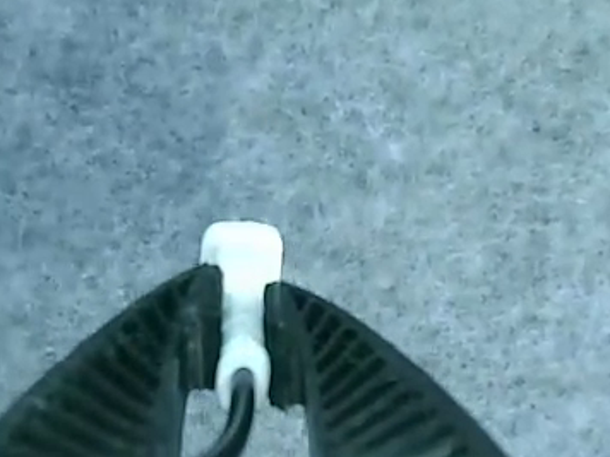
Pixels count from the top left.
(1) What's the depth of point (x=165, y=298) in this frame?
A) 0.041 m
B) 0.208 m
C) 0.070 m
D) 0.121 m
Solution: D)
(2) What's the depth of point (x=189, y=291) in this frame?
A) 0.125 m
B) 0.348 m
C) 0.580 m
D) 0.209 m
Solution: A)
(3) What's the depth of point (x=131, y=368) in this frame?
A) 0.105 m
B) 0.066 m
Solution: A)
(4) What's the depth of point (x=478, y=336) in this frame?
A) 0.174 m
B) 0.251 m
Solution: A)
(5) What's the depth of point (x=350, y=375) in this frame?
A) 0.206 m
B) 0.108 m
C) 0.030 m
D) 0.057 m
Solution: B)
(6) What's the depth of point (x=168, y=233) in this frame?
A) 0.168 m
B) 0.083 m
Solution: A)
